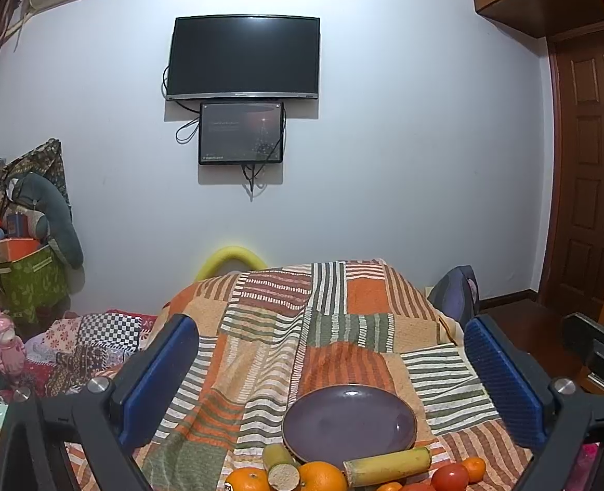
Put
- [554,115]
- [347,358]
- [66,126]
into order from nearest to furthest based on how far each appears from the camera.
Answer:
1. [347,358]
2. [66,126]
3. [554,115]

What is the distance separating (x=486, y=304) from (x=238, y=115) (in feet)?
6.40

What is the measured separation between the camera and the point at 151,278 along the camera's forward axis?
5.045 feet

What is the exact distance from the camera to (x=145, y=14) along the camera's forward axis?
1.19 m

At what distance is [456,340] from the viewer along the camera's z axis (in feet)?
2.41

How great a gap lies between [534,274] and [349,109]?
1.84 metres

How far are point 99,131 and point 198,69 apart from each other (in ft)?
1.98

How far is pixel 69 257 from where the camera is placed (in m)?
1.33

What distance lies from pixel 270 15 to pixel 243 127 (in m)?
0.59

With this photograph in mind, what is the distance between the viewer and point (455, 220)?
5.677 ft

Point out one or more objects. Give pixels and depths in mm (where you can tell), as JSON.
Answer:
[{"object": "wooden door", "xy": [589, 176], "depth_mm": 1372}, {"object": "striped patchwork cloth", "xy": [331, 337], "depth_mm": 674}, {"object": "green box", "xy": [22, 278]}, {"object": "TV", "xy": [243, 57], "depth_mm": 1288}, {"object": "empty purple plate", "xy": [350, 423], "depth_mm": 427}]

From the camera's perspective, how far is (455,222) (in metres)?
1.73

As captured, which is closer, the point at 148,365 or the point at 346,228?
the point at 148,365

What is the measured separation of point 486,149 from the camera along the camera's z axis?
5.429 ft

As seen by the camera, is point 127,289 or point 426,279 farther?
point 426,279

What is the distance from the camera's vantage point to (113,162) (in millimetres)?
1367

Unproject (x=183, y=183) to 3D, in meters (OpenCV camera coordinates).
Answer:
(-0.578, -0.289, 1.457)

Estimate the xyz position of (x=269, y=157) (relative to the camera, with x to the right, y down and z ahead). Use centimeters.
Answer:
(-15.2, -39.7, 141.6)
